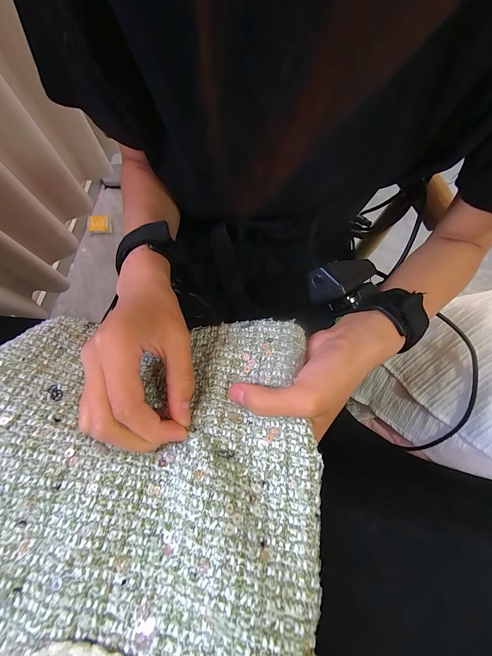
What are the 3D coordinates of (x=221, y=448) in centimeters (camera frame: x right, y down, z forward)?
(-1.4, 6.9, 15.8)

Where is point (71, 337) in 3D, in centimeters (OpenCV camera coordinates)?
(-13.8, 0.8, 21.7)

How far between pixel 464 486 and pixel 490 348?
15.8 cm

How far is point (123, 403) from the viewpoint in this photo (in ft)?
0.464

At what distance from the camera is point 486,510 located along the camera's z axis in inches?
10.94

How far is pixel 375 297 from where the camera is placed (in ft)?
0.770

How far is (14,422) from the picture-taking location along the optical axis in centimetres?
15.7

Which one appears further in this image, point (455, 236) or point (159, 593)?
point (455, 236)

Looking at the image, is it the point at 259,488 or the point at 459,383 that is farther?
the point at 459,383

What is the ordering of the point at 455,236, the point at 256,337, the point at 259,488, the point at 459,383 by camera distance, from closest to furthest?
the point at 259,488 < the point at 256,337 < the point at 455,236 < the point at 459,383

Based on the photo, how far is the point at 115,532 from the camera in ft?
0.452

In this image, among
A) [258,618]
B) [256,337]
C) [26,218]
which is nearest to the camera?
[258,618]

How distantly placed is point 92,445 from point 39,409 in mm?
43

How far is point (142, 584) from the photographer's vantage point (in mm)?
131

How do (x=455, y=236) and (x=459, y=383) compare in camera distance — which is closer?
(x=455, y=236)

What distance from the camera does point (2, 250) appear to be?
784 mm

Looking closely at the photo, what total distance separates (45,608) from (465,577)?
0.342m

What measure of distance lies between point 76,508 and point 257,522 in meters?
0.093

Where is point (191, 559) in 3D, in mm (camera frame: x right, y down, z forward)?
(-26, 109, 129)

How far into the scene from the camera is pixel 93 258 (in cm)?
105.8

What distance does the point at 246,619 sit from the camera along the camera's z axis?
116 millimetres

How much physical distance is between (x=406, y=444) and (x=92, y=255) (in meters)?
1.156

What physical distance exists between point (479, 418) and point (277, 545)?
323 mm
